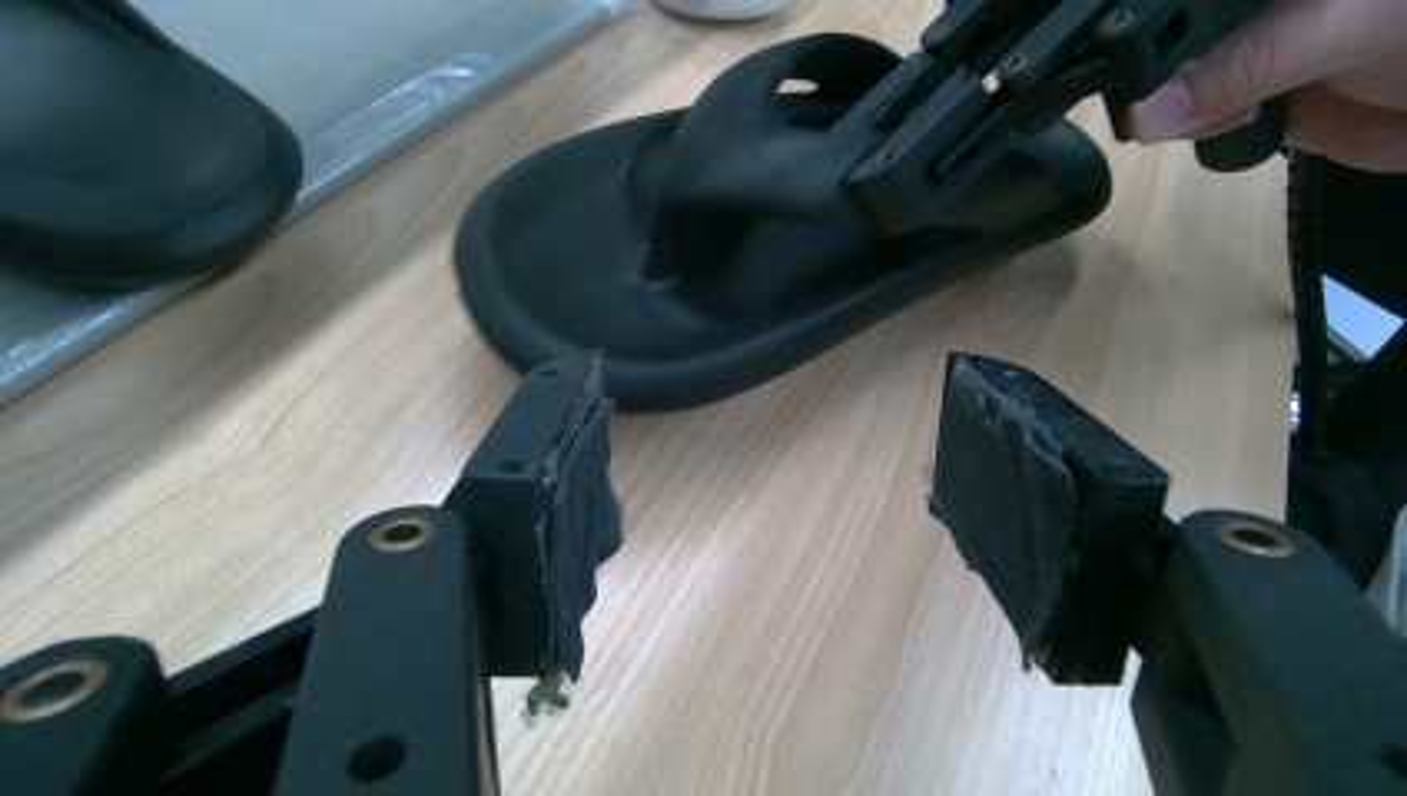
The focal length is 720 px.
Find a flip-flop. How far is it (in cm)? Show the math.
Position in the image: (671, 243)
Edge pixels: (718, 82), (835, 342)
Apparent span = √((835 − 718)² + (342 − 82)²) = 285 px
Actual span ≈ 8.5 cm
Depth = focal length × actual span / apparent span = 720 × 8.5 / 285 = 21.5 cm
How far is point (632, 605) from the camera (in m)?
0.204
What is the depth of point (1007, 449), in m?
0.085
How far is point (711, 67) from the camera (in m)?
0.357
